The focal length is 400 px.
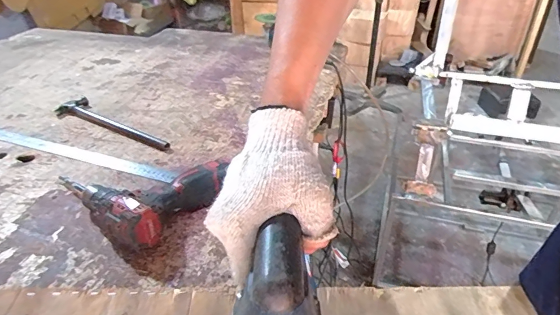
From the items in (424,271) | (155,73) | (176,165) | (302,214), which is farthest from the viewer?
(424,271)

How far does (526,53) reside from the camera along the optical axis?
7.867ft

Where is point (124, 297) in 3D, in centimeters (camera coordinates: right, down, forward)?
(-17.7, 16.0, 45.5)

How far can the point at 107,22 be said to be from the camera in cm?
215.9

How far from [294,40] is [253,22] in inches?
92.50

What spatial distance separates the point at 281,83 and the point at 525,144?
1.38 meters

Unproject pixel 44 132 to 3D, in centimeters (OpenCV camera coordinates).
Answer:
(-46.0, -4.9, 78.1)

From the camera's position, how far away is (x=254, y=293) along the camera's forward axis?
246mm

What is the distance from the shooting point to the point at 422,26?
263.8 centimetres

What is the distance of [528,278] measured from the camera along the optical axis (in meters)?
0.45

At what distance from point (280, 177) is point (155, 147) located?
19.42 inches

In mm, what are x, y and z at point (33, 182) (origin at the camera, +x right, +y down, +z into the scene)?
(-400, 40, 648)

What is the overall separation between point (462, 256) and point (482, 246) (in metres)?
0.09

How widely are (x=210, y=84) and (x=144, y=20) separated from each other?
65.38 inches

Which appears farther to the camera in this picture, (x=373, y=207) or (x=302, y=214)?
(x=373, y=207)

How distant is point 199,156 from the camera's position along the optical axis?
711 millimetres

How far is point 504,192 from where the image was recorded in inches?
49.36

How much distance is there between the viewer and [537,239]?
1486 mm

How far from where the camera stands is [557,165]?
181.6 cm

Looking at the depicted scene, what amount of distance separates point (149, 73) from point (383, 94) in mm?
1761

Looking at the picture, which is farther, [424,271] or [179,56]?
[424,271]

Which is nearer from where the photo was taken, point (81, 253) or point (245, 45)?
point (81, 253)

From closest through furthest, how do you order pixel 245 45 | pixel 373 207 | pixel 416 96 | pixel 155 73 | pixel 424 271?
pixel 155 73 → pixel 245 45 → pixel 424 271 → pixel 373 207 → pixel 416 96
